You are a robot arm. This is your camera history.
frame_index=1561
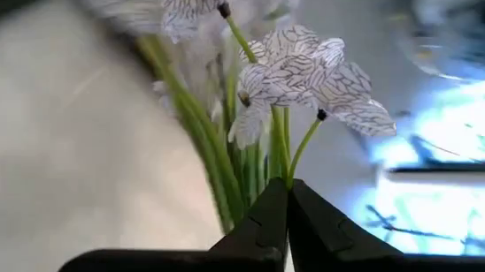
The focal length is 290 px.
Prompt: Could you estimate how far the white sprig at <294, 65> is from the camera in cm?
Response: 11.4

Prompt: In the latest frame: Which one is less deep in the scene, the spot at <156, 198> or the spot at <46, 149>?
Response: spot at <46, 149>

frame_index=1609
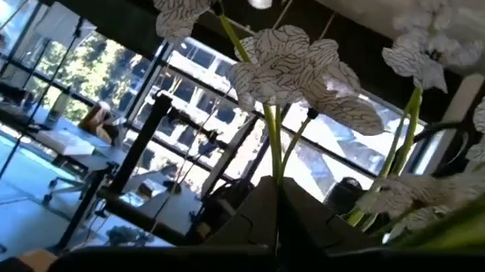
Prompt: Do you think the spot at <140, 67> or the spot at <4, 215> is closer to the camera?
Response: spot at <4, 215>

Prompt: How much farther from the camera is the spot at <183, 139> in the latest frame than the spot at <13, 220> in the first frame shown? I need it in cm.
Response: 272.5

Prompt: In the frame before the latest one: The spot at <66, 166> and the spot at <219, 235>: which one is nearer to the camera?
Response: spot at <66, 166>

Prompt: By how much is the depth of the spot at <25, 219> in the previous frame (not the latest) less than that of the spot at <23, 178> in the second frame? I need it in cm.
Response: 244.6

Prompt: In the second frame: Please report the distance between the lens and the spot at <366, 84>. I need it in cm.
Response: 266.7

